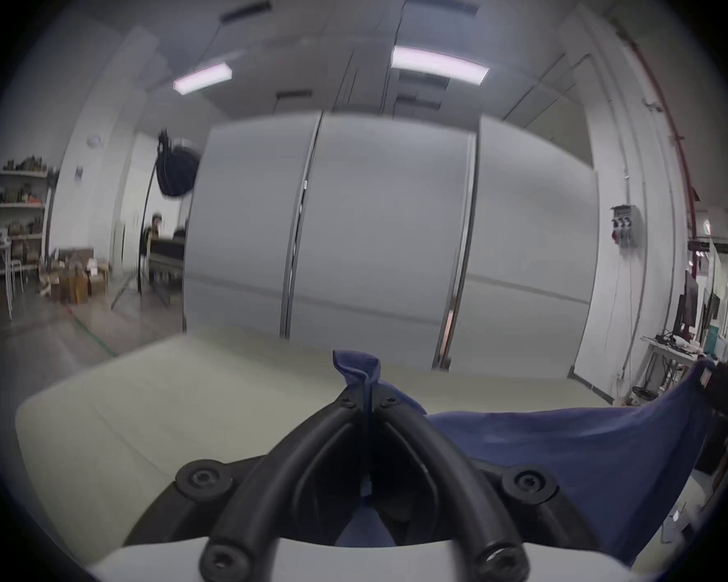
Which one is farther, camera-wise: the point at [208, 293] or the point at [186, 166]?
the point at [186, 166]
What distance is there between the point at [467, 354] and the point at [208, 293] in cm?
around 187 cm
Checking: how far is the point at [467, 354] from my camera right now in cm?
around 135 cm
Using depth, how far is the point at [567, 243] from the point at [272, 229] in cm?
around 203 cm
Estimate the camera's range to the point at [272, 229]. In cm, please.
around 138 cm
